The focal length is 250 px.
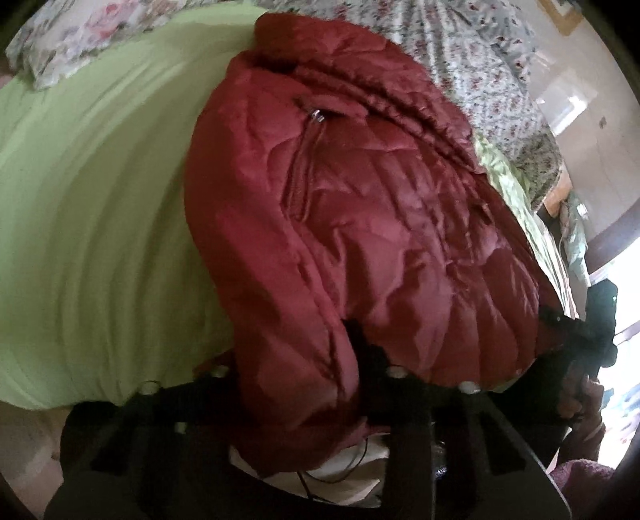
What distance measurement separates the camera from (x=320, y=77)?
0.713ft

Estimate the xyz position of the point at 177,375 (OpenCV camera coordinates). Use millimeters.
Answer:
(-70, 62, 109)

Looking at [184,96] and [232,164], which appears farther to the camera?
[184,96]

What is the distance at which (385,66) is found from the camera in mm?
250

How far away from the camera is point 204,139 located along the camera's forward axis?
120mm

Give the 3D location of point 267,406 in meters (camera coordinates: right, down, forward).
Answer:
(-0.014, 0.049, 0.073)

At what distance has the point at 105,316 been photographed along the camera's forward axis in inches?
3.94

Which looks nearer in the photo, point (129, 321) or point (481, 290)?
point (129, 321)

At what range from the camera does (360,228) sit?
15.0 centimetres

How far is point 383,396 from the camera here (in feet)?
0.228

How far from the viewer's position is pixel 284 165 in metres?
0.149

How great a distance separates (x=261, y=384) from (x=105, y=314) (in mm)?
101

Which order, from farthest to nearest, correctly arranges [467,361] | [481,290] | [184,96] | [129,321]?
[481,290], [184,96], [467,361], [129,321]

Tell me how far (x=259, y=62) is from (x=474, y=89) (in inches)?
27.93

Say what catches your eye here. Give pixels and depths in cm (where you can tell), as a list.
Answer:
- floral quilt (460, 60)
- green sheet (100, 224): 11.0 cm

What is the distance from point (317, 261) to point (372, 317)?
0.044 m

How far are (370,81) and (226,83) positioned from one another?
16.9 centimetres

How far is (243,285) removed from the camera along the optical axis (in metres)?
0.089
